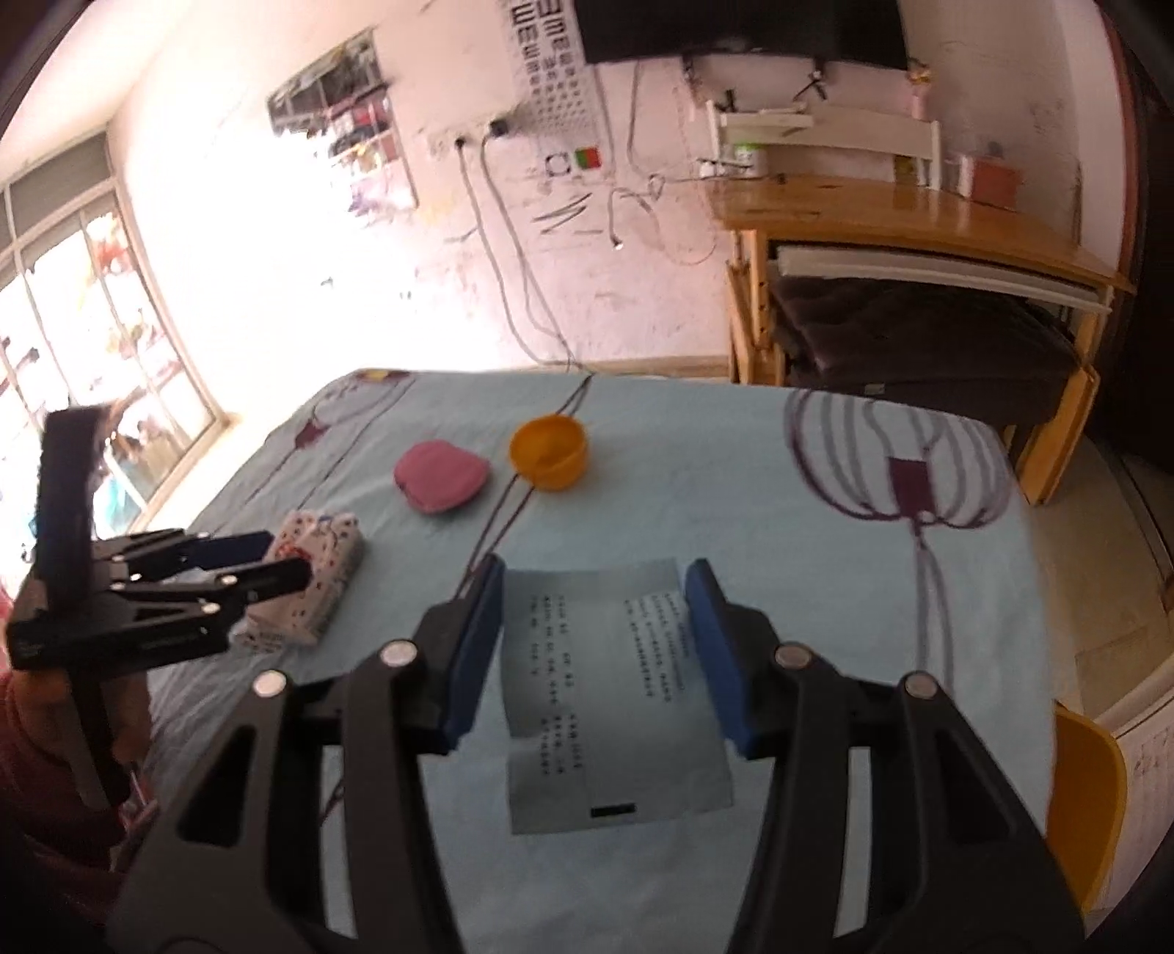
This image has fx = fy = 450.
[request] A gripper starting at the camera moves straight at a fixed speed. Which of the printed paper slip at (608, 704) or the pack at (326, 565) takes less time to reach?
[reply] The printed paper slip
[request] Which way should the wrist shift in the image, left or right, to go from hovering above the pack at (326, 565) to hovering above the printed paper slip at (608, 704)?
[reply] Right
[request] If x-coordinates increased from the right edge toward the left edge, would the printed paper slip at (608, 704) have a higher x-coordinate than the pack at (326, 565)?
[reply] No
